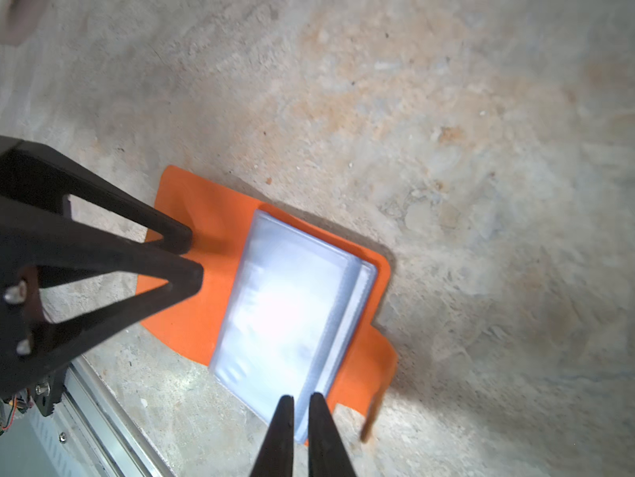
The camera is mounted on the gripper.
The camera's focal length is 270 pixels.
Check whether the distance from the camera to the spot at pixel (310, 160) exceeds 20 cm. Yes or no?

No.

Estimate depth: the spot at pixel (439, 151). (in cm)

11.7 cm.

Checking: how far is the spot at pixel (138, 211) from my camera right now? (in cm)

13.2 cm.

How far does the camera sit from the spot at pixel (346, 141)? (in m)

0.134 m.

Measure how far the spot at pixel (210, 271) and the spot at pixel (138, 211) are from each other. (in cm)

5.0 cm.

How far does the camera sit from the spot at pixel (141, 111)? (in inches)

7.8 in.

